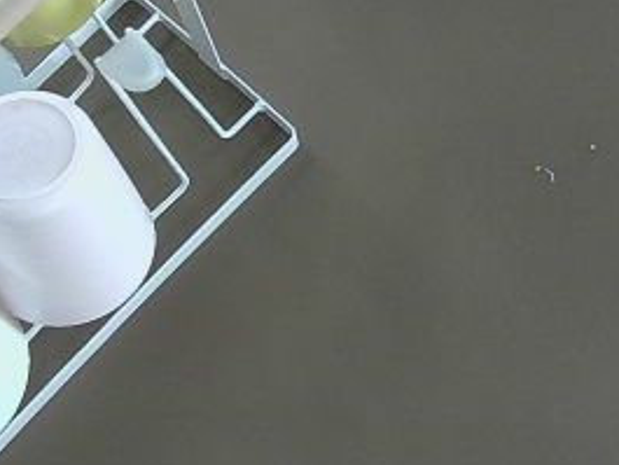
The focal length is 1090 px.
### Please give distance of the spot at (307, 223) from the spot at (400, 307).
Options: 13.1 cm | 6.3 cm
6.3 cm

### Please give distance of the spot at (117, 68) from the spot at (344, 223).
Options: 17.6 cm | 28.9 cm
17.6 cm

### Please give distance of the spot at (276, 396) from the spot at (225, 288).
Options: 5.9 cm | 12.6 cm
5.9 cm

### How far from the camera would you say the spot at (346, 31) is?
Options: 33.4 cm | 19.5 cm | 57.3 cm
57.3 cm

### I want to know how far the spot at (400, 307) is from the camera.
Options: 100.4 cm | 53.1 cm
53.1 cm

